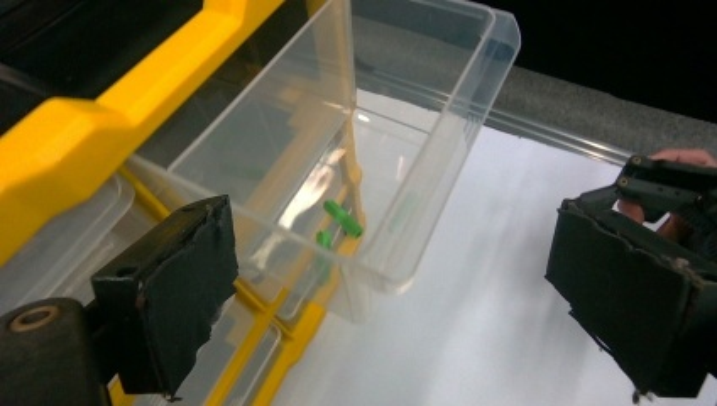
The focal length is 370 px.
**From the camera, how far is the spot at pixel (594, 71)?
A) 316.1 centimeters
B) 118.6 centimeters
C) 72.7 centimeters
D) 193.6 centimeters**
B) 118.6 centimeters

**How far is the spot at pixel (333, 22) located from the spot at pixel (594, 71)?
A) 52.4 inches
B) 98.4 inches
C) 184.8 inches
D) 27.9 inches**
A) 52.4 inches

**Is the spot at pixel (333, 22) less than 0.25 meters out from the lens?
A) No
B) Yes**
B) Yes

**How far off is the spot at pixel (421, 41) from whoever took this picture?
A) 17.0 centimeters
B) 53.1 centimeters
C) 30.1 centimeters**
A) 17.0 centimeters

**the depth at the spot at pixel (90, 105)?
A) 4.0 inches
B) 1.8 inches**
A) 4.0 inches

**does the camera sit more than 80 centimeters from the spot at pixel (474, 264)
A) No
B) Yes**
A) No

